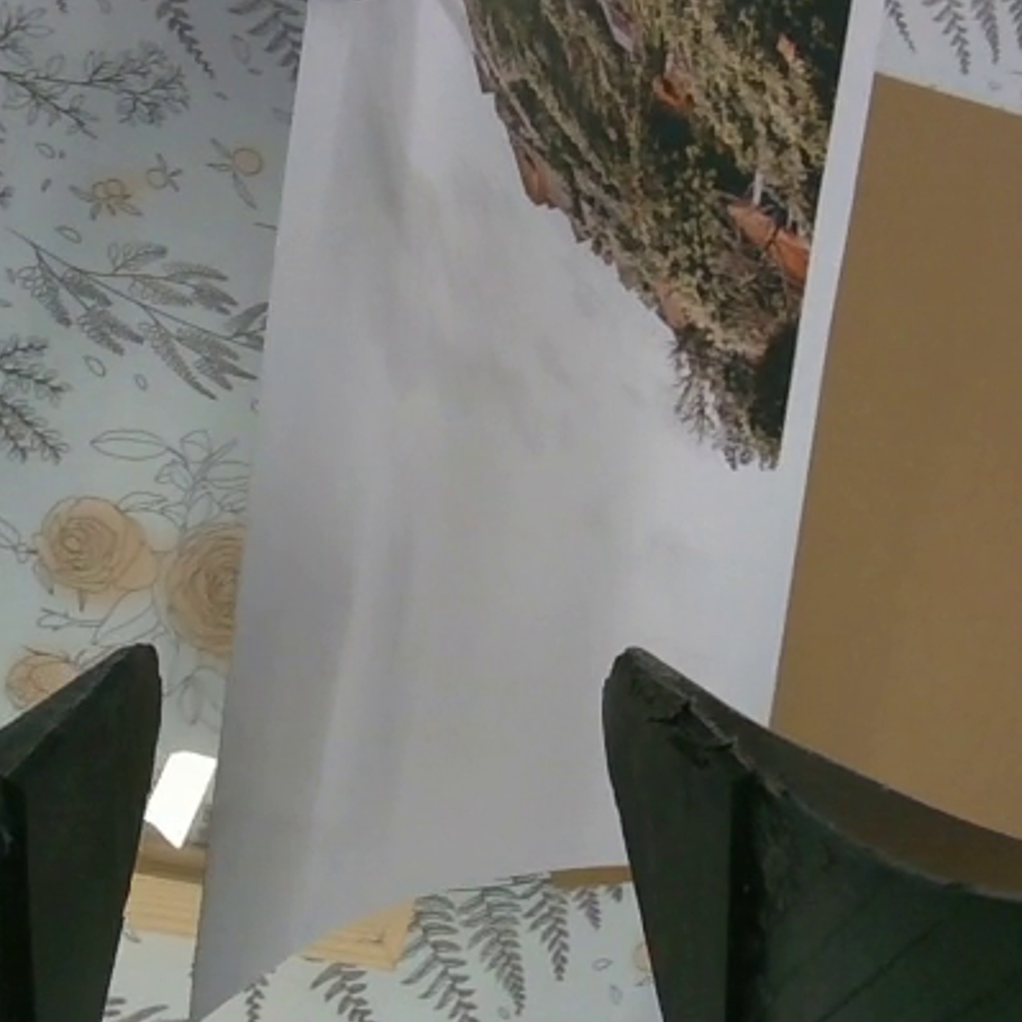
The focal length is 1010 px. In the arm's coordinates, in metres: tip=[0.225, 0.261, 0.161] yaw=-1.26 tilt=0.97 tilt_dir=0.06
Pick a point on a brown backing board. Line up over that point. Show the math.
Brown backing board: pixel (1002, 631)
Going straight down, the gripper lands at: (199, 640)
Error right in the image ≈ 0.328 m
Error up in the image ≈ -0.003 m
Image right, in the arm's axes = (cos(yaw), sin(yaw)) = (cos(-1.26), sin(-1.26)) = (0.306, -0.952)
Image up, in the arm's axes = (-sin(yaw), cos(yaw)) = (0.952, 0.306)
Move = error right * image right + error up * image up = 0.328 * (0.306, -0.952) + (-0.003) * (0.952, 0.306) = (0.098, -0.313) m
New position = tip + move = (0.225, 0.261) + (0.098, -0.313) = (0.323, -0.052) m
Length of the move = sqrt(0.098^2 + (-0.313)^2) = 0.328 m
Lined up before moving (within 0.02 m)? 0.328 >= 0.02, so no
